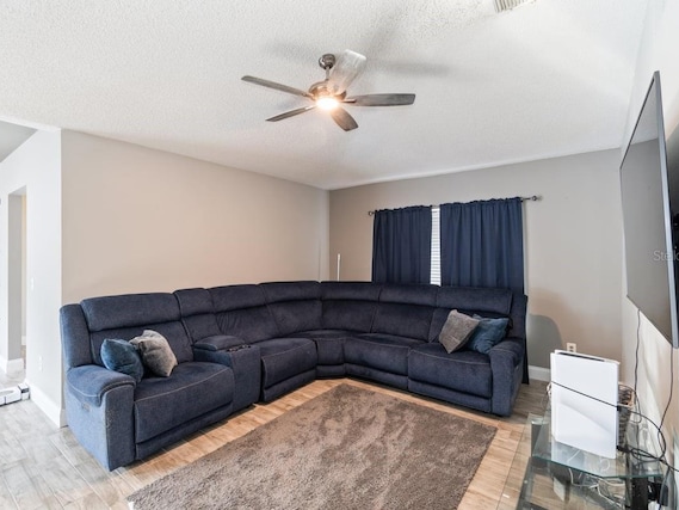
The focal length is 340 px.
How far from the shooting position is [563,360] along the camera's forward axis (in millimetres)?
1703

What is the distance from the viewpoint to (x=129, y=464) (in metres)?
2.28

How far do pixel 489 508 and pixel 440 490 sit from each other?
0.89 ft

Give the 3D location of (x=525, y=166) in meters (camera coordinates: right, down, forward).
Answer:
(2.17, -1.03, 3.98)

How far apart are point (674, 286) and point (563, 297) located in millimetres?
3309

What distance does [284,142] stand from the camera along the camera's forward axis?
3.37 metres

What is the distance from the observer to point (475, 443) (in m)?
2.56

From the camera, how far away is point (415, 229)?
4.72 meters

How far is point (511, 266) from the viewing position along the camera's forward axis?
3973 millimetres

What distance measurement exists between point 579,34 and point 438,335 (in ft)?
9.65

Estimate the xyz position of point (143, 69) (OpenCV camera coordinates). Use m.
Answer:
(-1.19, -1.12, 2.01)

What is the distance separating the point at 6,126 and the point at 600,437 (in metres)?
5.06

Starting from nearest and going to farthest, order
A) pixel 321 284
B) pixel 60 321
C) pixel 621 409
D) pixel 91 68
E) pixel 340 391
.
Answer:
pixel 621 409 < pixel 91 68 < pixel 60 321 < pixel 340 391 < pixel 321 284

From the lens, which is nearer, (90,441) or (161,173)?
(90,441)

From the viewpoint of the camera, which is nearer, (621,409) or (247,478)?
(621,409)

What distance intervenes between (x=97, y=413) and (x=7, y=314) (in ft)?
10.4

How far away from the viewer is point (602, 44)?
1.84 m

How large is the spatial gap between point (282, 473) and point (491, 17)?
9.31 feet

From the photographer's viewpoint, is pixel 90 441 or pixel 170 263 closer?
pixel 90 441

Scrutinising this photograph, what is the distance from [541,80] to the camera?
220cm

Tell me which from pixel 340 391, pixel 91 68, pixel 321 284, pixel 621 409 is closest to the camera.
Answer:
pixel 621 409

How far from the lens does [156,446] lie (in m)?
2.34

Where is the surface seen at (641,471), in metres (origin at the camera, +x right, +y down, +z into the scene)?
(1.20, 0.86, 1.37)
